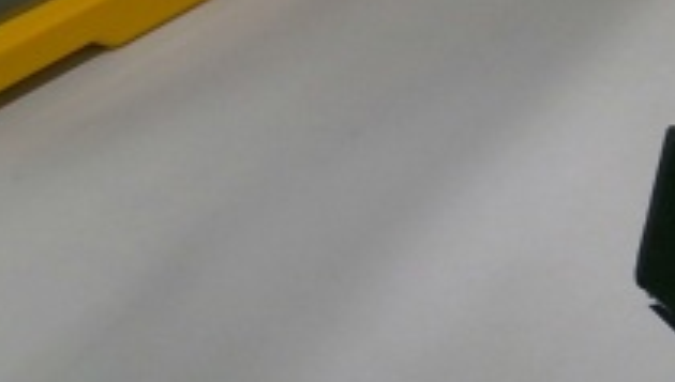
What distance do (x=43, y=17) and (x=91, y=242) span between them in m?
0.095

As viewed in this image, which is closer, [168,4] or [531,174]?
[531,174]

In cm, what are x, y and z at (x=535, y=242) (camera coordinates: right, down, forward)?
(5.3, 1.4, 20.0)

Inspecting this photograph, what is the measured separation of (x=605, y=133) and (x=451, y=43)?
0.065 m

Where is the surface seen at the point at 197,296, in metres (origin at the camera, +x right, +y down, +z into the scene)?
(-0.038, 0.029, 0.187)

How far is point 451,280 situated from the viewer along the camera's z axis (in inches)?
7.53

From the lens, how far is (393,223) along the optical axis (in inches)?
8.07

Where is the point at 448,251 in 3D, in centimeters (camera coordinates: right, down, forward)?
(2.9, 1.6, 19.8)

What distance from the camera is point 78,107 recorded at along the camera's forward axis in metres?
0.241

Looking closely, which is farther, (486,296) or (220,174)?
(220,174)

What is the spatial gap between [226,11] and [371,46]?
2.54 inches

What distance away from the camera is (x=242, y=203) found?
0.210 metres

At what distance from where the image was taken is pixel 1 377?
0.170 m

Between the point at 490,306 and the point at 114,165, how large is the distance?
0.403ft

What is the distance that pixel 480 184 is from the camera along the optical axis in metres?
0.215

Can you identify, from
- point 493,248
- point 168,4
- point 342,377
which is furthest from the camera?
point 168,4

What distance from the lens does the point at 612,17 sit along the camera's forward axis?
0.273m

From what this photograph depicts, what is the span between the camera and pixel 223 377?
17.2 centimetres

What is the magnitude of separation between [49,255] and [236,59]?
10.4cm

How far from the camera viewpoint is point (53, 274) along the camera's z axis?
0.629ft

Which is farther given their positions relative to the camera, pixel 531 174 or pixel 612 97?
pixel 612 97

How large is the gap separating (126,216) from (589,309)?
130 millimetres

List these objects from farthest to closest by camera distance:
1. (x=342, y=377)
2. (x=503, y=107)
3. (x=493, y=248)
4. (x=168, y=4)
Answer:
(x=168, y=4) > (x=503, y=107) > (x=493, y=248) > (x=342, y=377)
